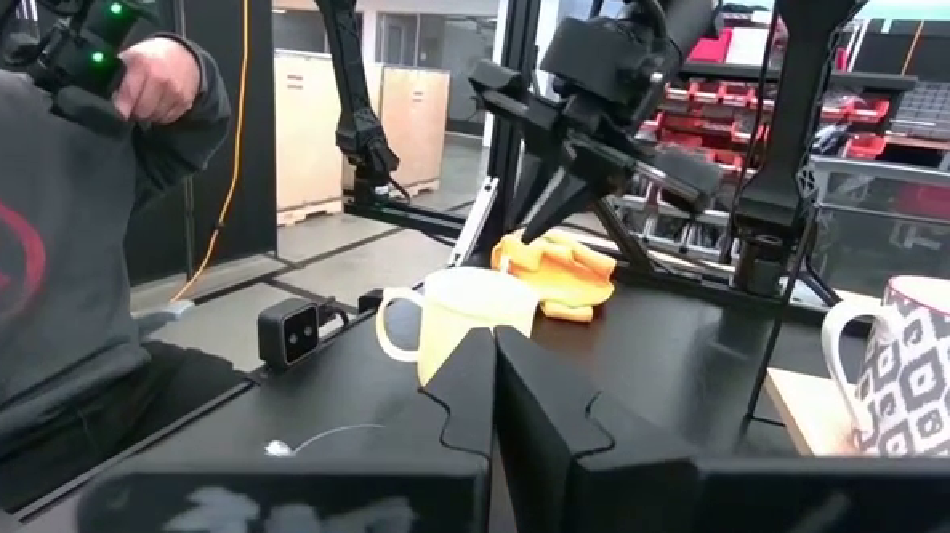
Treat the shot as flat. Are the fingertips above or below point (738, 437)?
above
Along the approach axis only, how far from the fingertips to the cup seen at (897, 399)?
0.148 m
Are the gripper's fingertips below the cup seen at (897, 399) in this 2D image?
no
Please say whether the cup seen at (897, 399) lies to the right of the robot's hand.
yes
